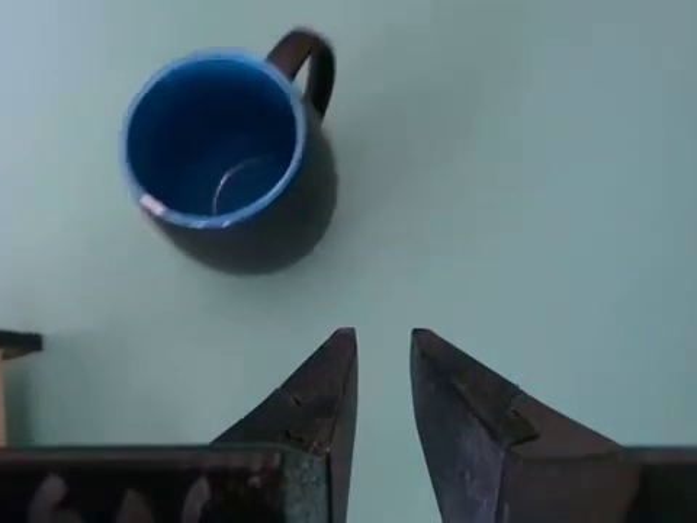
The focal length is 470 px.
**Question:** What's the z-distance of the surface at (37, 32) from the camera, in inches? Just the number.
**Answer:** 14.2

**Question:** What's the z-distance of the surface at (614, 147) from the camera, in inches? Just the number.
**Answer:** 12.5

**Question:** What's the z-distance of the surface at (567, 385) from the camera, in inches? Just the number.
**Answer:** 11.2

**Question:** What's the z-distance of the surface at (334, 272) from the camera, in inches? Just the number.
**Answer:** 12.1

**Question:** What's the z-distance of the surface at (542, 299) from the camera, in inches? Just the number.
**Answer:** 11.7

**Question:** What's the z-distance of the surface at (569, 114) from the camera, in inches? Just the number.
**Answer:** 12.7

